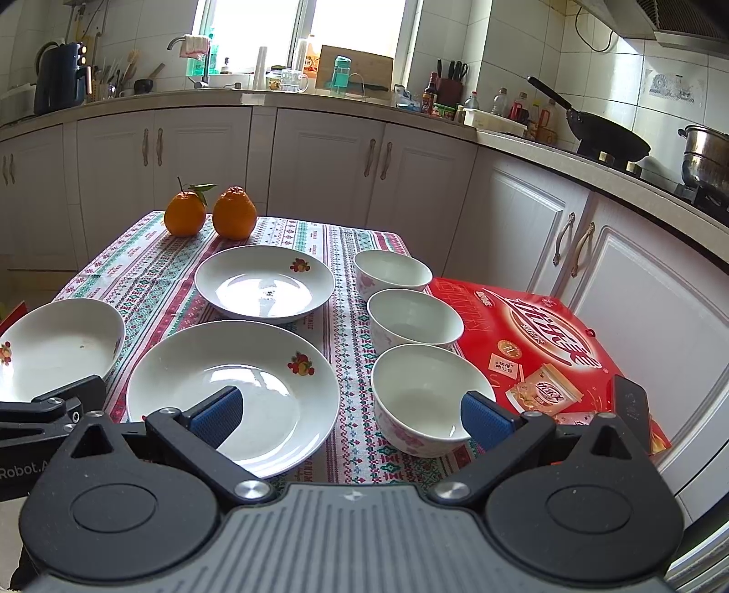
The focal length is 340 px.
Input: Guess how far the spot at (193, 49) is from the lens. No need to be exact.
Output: Roughly 100 cm from the viewpoint.
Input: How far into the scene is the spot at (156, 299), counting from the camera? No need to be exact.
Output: 39 cm, roughly.
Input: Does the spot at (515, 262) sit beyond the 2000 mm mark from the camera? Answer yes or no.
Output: No
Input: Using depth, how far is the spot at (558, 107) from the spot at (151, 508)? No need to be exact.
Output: My estimate is 183 cm.
